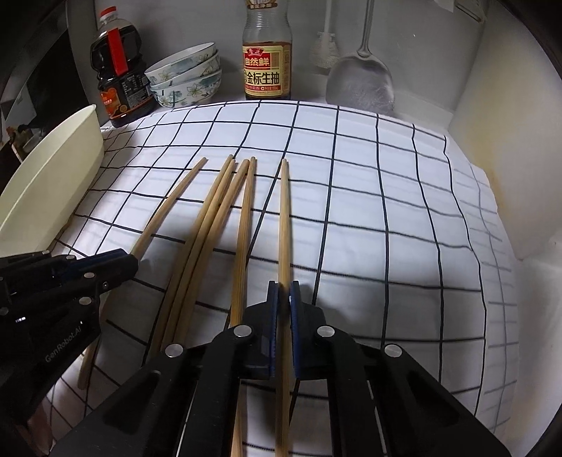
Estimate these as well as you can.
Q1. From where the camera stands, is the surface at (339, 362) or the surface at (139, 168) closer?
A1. The surface at (339, 362), it seems.

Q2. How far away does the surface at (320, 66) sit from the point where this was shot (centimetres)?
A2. I'd say 25.2 cm.

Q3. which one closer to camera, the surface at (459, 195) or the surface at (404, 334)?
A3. The surface at (404, 334) is the nearer one.

